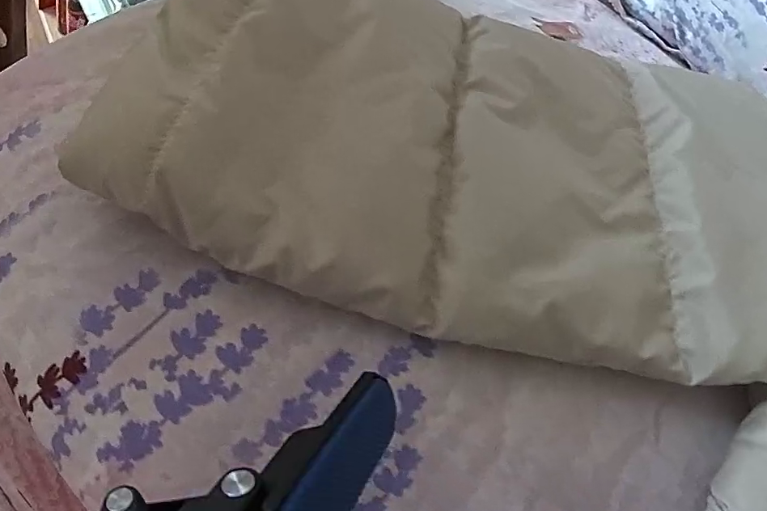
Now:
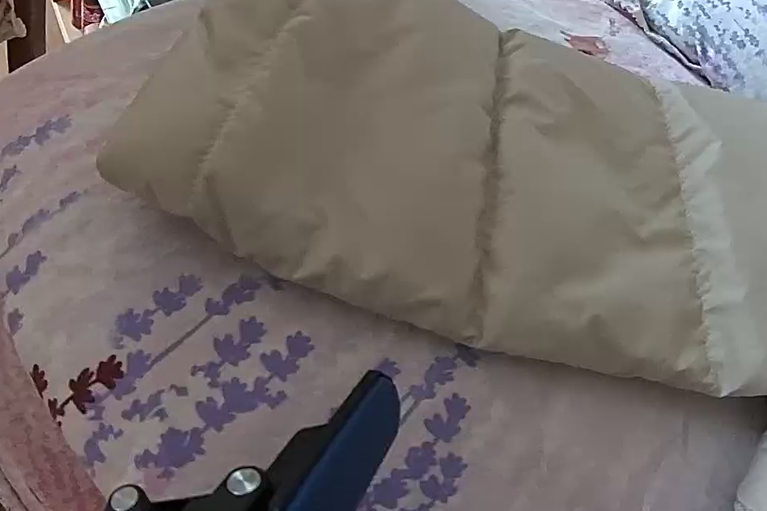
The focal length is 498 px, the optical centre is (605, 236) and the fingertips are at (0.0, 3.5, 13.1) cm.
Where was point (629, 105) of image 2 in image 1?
[597, 88]
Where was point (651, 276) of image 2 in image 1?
[615, 260]
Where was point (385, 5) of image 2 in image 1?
out of view
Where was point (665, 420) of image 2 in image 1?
[634, 410]
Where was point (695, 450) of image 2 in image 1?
[667, 442]
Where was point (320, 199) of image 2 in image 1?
[271, 190]
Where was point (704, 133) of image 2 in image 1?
[674, 114]
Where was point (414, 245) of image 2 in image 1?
[364, 233]
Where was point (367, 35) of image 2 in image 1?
[323, 26]
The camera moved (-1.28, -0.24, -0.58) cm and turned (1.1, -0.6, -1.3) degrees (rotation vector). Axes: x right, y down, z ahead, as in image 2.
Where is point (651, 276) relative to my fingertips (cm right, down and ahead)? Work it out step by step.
Same point in image 1: (615, 260)
Lens distortion: small
Corrected for the turn = (615, 260) rotated by (-1.1, 0.6, 1.3) degrees = (620, 270)
Shift in x = 620 - 651 = -31 px
Pixels from centre = 620 - 605 = 15 px
Depth = (focal length * move right - pixels from centre * move ahead) / shift = (498 * (-1.28) - 15 * (-0.58)) / (-31) = (-637.44 - (-8.7)) / (-31) = -628.74 / (-31) = 20.3 cm
Right of the camera = (x - centre x) * depth / focal length = (651 - 605) * 20.3 / 498 = 1.9 cm
Down from the camera = (y - centre y) * depth / focal length = (276 - 236) * 20.3 / 498 = 1.6 cm
From the fingertips = (right, down, depth) - fingertips = (1.9, 1.6, 20.3) - (0.0, 3.5, 13.1) = (1.9, -1.9, 7.2) cm
Between the fingers? no
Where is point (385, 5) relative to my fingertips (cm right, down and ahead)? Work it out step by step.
Same point in image 1: out of view, so can't triangulate
Depth by eye ≈ 16.9 cm
Right of the camera ≈ -8.8 cm
Down from the camera ≈ -9.2 cm
From the fingertips = (right, down, depth) - fingertips = (-8.8, -9.2, 16.9) - (0.0, 3.5, 13.1) = (-8.8, -12.7, 3.8) cm
Between the fingers? no
